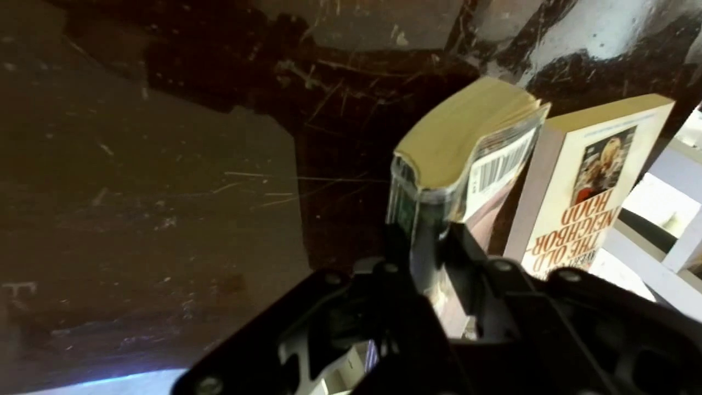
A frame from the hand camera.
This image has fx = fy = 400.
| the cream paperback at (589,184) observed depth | 28 centimeters. |
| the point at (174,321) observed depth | 23 centimeters. |
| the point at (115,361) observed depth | 23 centimeters. |
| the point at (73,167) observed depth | 16 centimeters. |
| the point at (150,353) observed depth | 24 centimeters. |
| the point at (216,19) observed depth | 15 centimeters. |
